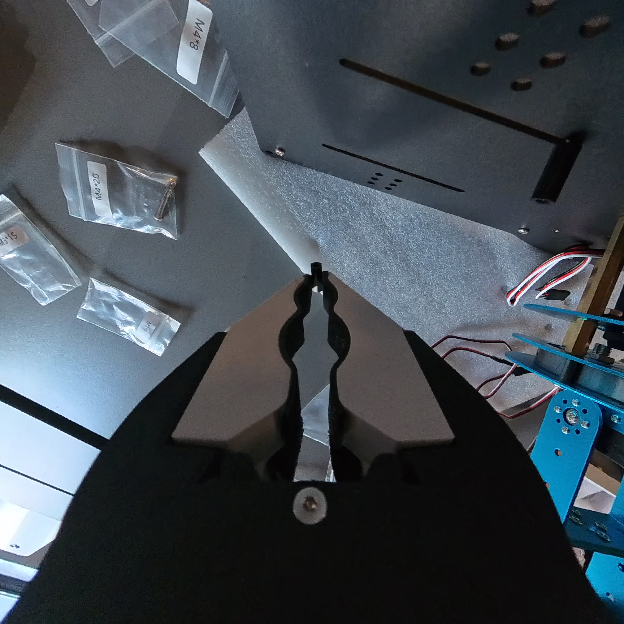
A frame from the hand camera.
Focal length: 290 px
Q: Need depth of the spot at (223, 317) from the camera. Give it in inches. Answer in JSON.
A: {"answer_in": 8.6}
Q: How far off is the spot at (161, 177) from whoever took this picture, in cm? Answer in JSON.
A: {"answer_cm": 16.6}
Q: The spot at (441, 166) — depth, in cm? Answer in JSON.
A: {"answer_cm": 11.2}
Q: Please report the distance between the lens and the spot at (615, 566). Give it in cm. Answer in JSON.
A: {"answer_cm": 14.9}
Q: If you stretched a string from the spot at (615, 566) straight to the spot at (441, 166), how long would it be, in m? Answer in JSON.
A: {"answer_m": 0.218}
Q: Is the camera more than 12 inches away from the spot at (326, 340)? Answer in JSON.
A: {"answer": false}
